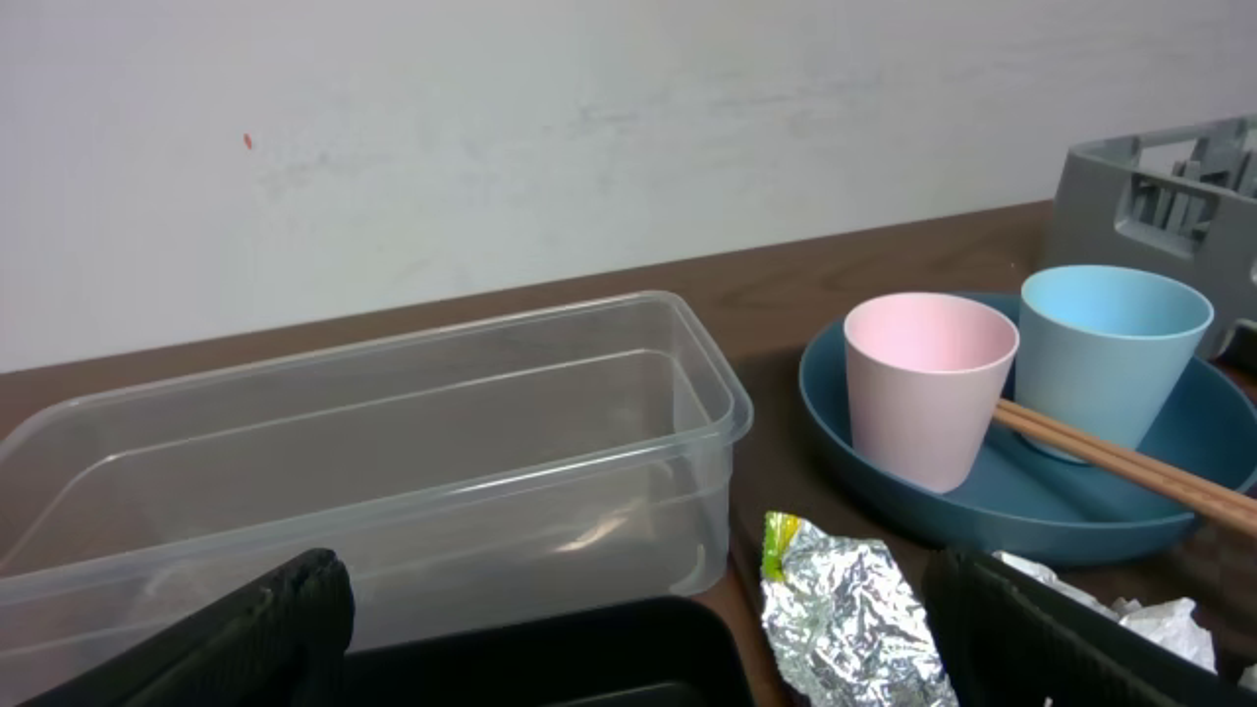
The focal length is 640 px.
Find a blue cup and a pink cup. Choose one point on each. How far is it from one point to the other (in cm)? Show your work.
Blue cup: pixel (1081, 342), depth ≈ 28.3 cm
Pink cup: pixel (931, 342), depth ≈ 31.9 cm
Difference across the image ≈ 5.1 cm
Depth difference = 31.9 - 28.3 = 3.6 cm
Distance = sqrt(difference across the image^2 + depth difference^2) = sqrt(5.1^2 + 3.6^2) = 6.2 cm
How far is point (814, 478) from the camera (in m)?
0.34
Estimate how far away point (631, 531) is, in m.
0.26
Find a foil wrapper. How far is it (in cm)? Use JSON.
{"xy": [845, 611], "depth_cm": 24.1}
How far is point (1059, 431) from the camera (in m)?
0.30
